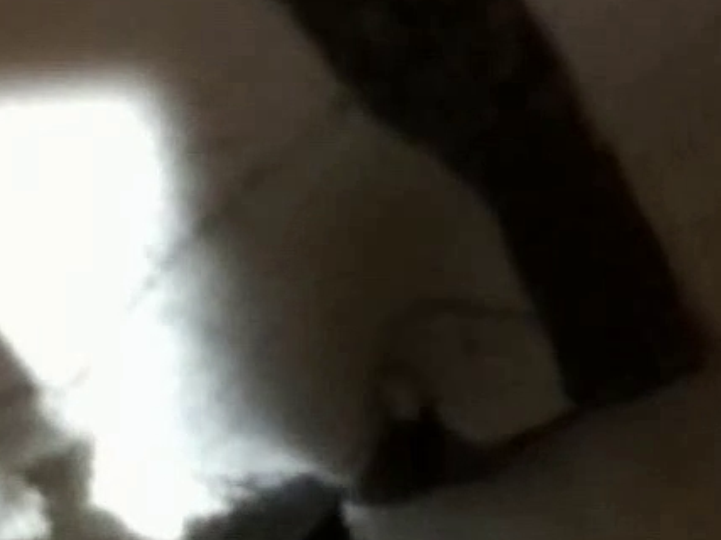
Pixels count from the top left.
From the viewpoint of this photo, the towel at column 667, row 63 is 0.109 meters away.
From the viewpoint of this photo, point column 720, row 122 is 0.112 meters away.
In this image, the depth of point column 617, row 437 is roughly 0.121 meters.
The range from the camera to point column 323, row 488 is 0.121 meters.
